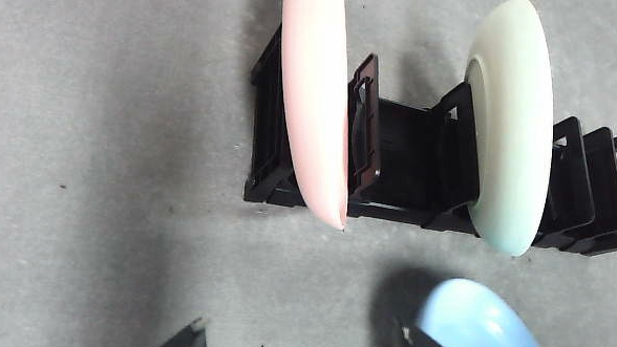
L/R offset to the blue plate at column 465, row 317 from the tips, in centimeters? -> Looks like 13.8cm to the right.
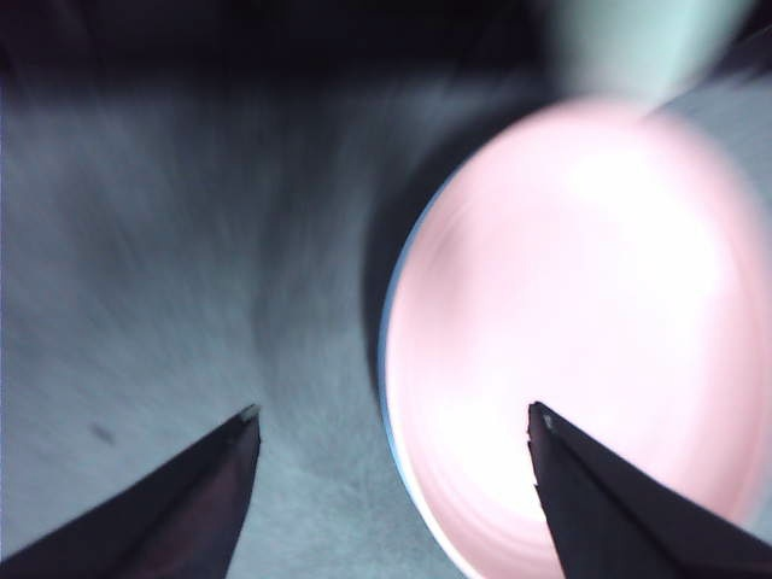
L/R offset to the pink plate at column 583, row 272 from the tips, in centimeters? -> Looks like 8.5cm to the right.
